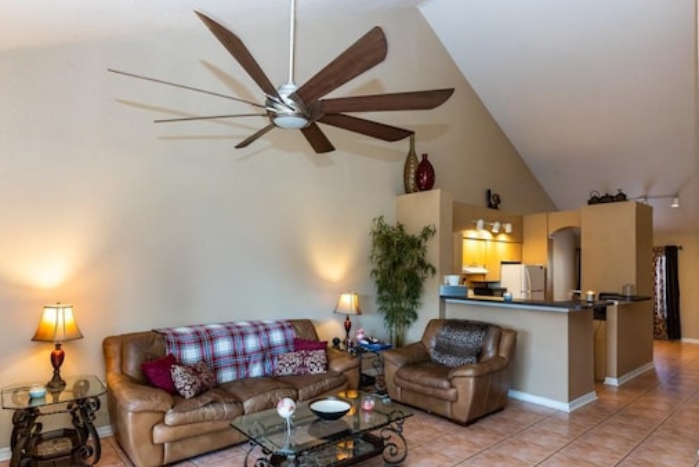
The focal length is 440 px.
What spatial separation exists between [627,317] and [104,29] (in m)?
6.59

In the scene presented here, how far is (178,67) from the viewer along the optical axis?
417 centimetres

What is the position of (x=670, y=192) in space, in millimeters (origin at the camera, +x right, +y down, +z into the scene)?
(5374, -668, 7406)

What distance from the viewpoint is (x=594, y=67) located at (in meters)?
6.01

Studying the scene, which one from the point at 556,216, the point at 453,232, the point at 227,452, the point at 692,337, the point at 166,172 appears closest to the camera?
the point at 227,452

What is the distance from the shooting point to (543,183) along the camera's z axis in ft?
28.4

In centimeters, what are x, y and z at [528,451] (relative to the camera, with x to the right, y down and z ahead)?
(141, 173, 338)

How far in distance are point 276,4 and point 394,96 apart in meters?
2.44

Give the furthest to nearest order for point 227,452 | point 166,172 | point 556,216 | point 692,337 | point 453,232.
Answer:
point 692,337 > point 556,216 > point 453,232 > point 166,172 > point 227,452

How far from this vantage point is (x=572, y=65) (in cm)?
614

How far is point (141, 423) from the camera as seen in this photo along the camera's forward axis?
2920 mm

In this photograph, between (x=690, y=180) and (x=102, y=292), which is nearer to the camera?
(x=102, y=292)

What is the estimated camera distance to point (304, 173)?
511 cm

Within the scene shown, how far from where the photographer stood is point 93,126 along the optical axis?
3.70 meters

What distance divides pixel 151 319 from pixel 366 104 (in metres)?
2.81

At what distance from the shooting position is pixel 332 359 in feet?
14.0

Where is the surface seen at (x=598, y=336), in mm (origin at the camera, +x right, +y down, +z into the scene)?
(3174, 1321, 5531)

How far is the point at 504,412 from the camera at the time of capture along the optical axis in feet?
14.1

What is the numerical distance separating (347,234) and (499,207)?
11.2ft

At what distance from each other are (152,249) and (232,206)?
2.95ft

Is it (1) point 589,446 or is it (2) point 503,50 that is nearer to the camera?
(1) point 589,446

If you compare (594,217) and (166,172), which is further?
(594,217)

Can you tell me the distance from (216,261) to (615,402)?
4498 millimetres
